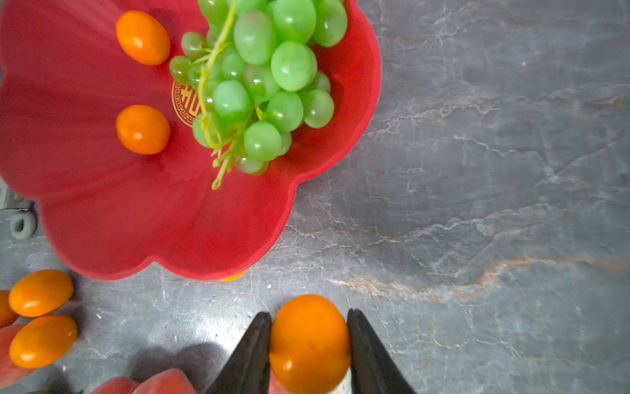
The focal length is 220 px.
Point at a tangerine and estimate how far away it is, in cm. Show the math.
Location: (309, 344)
Edges: (270, 344), (349, 344)
Apparent size = 349 - 270 = 79 px
Physical size ≈ 2.9 cm
Depth = focal length · physical size / apparent size = 220 · 2.9 / 79 = 8.1 cm
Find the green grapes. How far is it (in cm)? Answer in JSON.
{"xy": [265, 85], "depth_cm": 10.6}
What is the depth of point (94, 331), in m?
0.183
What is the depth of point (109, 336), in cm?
18.0
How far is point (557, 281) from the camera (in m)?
0.129
